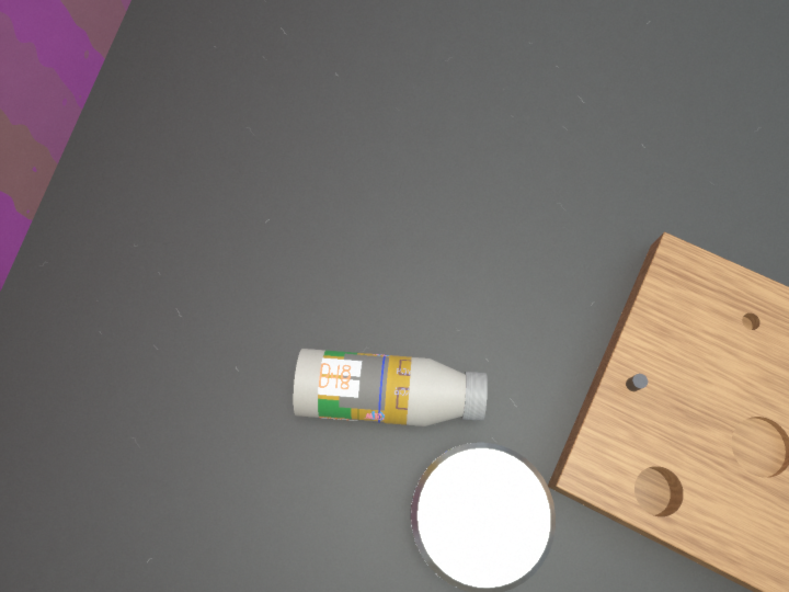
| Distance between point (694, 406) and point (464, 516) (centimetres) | 15.9 cm |
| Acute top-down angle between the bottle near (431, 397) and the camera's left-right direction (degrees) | 5° |
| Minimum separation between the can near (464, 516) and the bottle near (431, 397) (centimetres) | 1.3 cm |
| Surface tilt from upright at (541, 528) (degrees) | 90° |
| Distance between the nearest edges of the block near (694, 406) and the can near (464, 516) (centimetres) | 0.5 cm |
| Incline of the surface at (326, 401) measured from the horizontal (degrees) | 39° |
